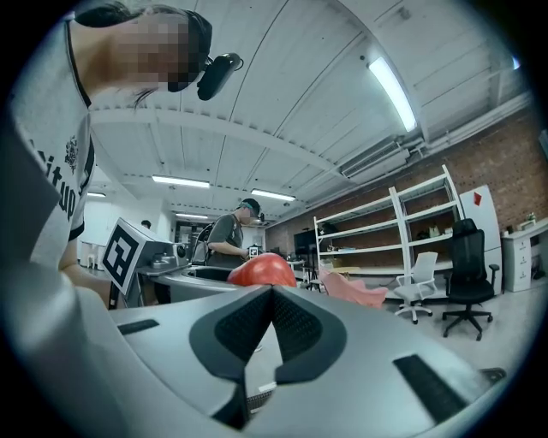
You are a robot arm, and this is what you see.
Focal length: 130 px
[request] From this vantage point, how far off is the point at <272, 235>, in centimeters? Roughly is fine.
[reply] 489
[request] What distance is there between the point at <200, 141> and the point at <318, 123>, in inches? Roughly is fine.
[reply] 68
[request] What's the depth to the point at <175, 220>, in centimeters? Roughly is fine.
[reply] 417
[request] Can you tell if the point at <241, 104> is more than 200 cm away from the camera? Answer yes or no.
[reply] no
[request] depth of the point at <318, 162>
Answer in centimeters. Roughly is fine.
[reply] 211
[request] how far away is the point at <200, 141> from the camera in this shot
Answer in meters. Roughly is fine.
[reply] 1.65
